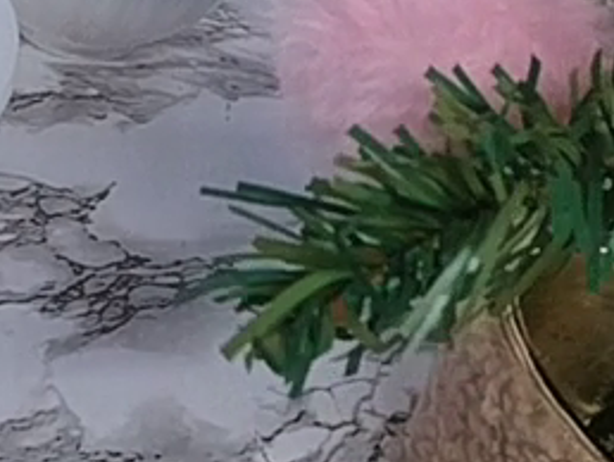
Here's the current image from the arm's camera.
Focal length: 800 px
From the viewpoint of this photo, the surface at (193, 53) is 0.340 metres away.
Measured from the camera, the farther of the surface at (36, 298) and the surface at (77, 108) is the surface at (77, 108).
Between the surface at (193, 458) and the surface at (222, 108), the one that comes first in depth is the surface at (193, 458).
